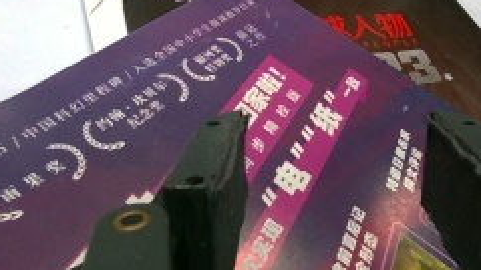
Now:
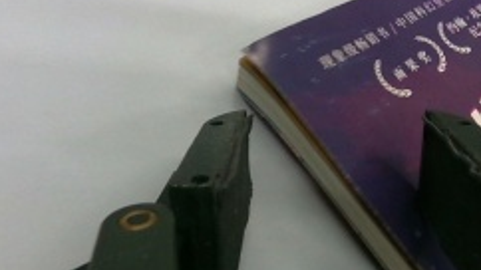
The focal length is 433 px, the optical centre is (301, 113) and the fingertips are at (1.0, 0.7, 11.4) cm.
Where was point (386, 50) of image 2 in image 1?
out of view
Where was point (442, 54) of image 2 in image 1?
[82, 158]
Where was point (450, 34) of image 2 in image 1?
[99, 132]
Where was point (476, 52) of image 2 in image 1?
[132, 144]
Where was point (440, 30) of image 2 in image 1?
[86, 131]
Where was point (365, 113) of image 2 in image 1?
out of view
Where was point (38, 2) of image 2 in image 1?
out of view
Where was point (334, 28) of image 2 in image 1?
out of view
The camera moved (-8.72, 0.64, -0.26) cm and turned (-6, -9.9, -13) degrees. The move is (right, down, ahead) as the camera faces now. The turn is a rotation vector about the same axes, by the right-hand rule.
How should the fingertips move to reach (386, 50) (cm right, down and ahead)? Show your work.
In image 1: out of view, so can't triangulate
Depth by eye ≈ 12.4 cm
Right of the camera = (x − centre x) × depth ÷ focal length = (386 − 301) × 12.4 ÷ 433 = 2.4 cm
Down from the camera = (y − centre y) × depth ÷ focal length = (50 − 113) × 12.4 ÷ 433 = -1.8 cm
Offset = (right, down, depth) − fingertips = (2.4, -1.8, 12.4) − (1.0, 0.7, 11.4) = (1.4, -2.5, 1.0) cm
Between the fingers? no
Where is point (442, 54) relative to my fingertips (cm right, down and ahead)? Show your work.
In image 1: (82, 158)
Lens distortion: small
Corrected for the turn = (82, 158) rotated by (6, 9.9, 13) degrees = (170, 72)
Parallax in x = 170 − 442 = -272 px
Pixels from centre = 170 − 301 = -131 px
Depth = (focal length × move right − pixels from centre × move ahead) ÷ parallax = (433 × (-8.72) − (-131) × (-0.26)) ÷ (-272) = (-3775.76 − 34.06) ÷ (-272) = -3809.82 ÷ (-272) = 14.0 cm
Right of the camera = (x − centre x) × depth ÷ focal length = (442 − 301) × 14.0 ÷ 433 = 4.6 cm
Down from the camera = (y − centre y) × depth ÷ focal length = (54 − 113) × 14.0 ÷ 433 = -1.9 cm
Offset = (right, down, depth) − fingertips = (4.6, -1.9, 14.0) − (1.0, 0.7, 11.4) = (3.6, -2.6, 2.6) cm
Between the fingers? no
